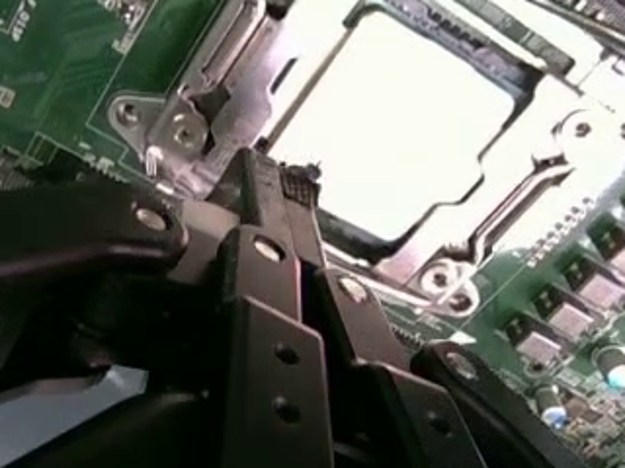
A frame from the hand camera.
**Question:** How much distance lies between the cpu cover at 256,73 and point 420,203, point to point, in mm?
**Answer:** 48

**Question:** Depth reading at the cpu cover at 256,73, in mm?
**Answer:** 158

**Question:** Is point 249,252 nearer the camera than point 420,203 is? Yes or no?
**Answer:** yes

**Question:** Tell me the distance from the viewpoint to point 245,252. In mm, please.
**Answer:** 115

